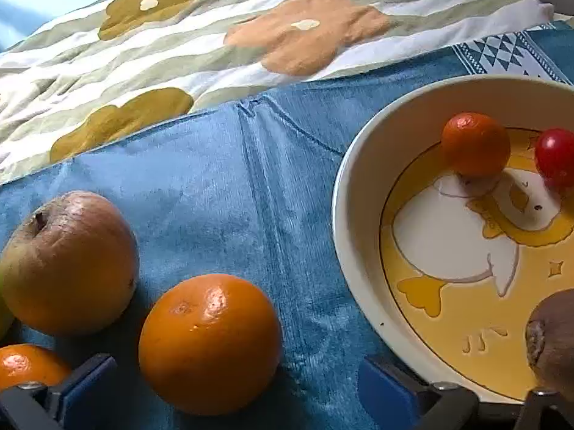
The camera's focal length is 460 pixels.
Give your best guess for how wide the small orange fruit @ (x=212, y=334) is. Roughly is fine. -> 6 cm
What's the spatial distance between the small orange fruit @ (x=212, y=334) and the bowl @ (x=446, y=262)? Roughly is fine. -> 11 cm
What's the depth to the small orange fruit @ (x=212, y=334)? Roughly is fine. -> 16 cm
